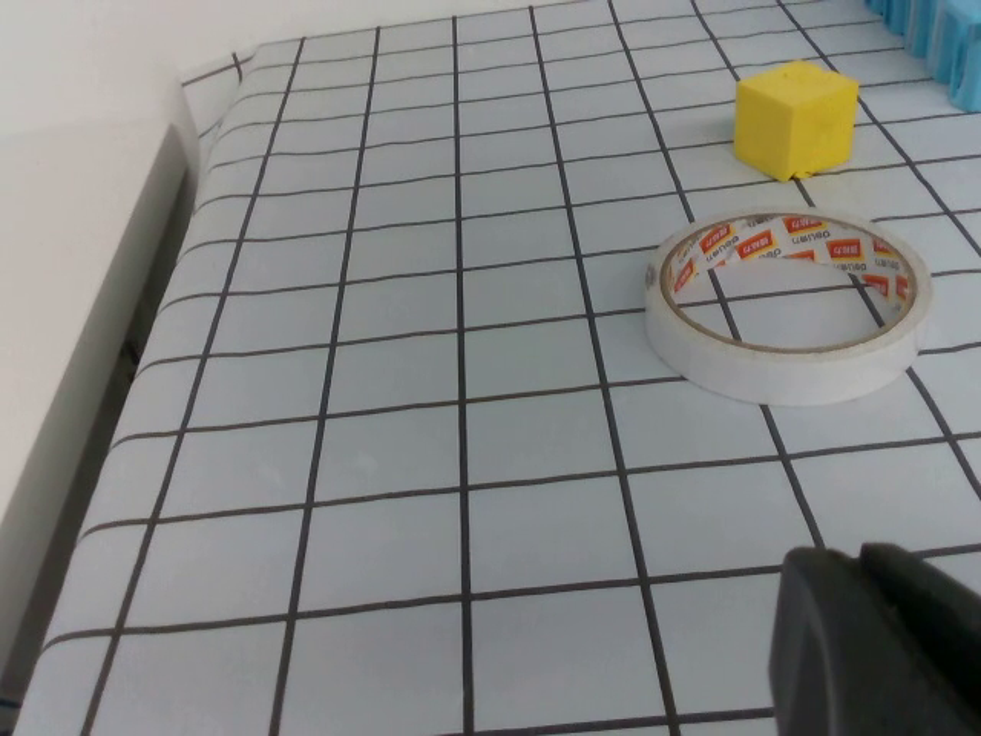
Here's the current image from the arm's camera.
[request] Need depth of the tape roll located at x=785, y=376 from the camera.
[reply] 0.309 m.
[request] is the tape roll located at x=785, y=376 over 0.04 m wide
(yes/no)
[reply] Yes.
